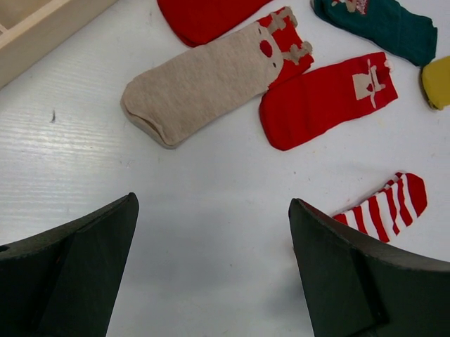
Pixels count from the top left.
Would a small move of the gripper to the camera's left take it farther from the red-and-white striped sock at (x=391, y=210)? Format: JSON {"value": "yes"}
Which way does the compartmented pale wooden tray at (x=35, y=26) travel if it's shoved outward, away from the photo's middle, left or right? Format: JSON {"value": "left"}
